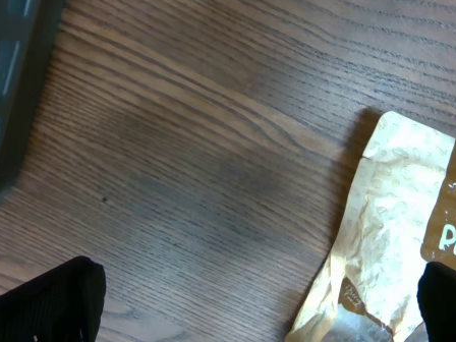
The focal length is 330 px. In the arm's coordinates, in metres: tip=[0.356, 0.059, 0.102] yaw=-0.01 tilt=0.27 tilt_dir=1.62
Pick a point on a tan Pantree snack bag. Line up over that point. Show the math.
Tan Pantree snack bag: at (445, 206)
Going straight down, the gripper lands at: (259, 180)
Gap right in the image ≈ 0.098 m
Gap up in the image ≈ -0.003 m
Image right, in the arm's axes = (cos(yaw), sin(yaw)) = (cos(-0.01), sin(-0.01)) = (1.000, -0.010)
Image up, in the arm's axes = (-sin(yaw), cos(yaw)) = (0.010, 1.000)
Move = gap right · image right + gap up · image up = 0.098 · (1.000, -0.010) + (-0.003) · (0.010, 1.000) = (0.098, -0.004) m
New position = tip + move = (0.356, 0.059) + (0.098, -0.004) = (0.454, 0.055) m
Distance to move = √(0.098² + (-0.004)²) = 0.098 m
Lined up before moving (within 0.02 m)? 0.098 ≥ 0.02, so no
